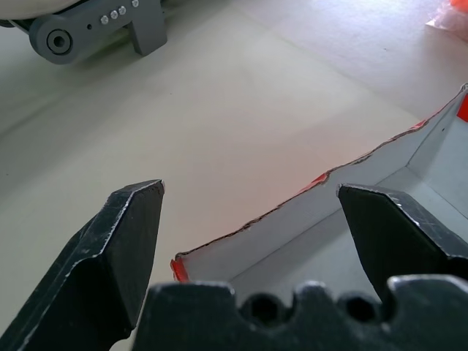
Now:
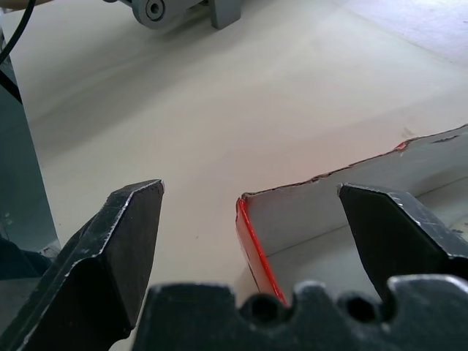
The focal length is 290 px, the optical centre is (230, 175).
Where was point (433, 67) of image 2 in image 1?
[358, 98]
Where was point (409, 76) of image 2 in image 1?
[336, 109]
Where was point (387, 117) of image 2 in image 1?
[314, 157]
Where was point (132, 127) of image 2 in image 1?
[40, 181]
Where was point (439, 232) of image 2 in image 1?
on the gripper
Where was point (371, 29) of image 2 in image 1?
[300, 55]
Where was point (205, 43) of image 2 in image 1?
[128, 72]
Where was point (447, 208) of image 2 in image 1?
hidden
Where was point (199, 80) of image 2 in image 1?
[119, 119]
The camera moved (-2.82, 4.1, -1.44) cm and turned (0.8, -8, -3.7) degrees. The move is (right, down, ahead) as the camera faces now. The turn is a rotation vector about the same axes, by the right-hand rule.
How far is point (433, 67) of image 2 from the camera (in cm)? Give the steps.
Match in image 1: (358, 98)
Lens distortion: small
With the camera's turn undone = (358, 98) rotated by (-0.8, 8, 3.7) degrees = (414, 107)
Shift in y = 107 − 67 = 40 px
Pixels from centre = 107 − 175 = -68 px
Depth = (focal length × move down − pixels from centre × move ahead) ÷ shift = (290 × 4.1 − (-68) × (-1.44)) ÷ 40 = (1189 − 97.92) ÷ 40 = 1091.08 ÷ 40 = 27.3 cm
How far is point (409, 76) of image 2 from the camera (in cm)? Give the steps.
Match in image 1: (336, 109)
Lens distortion: small
With the camera's turn undone = (336, 109) rotated by (-0.8, 8, 3.7) degrees = (389, 118)
Shift in y = 118 − 76 = 42 px
Pixels from centre = 118 − 175 = -57 px
Depth = (focal length × move down − pixels from centre × move ahead) ÷ shift = (290 × 4.1 − (-57) × (-1.44)) ÷ 42 = (1189 − 82.08) ÷ 42 = 1106.92 ÷ 42 = 26.4 cm
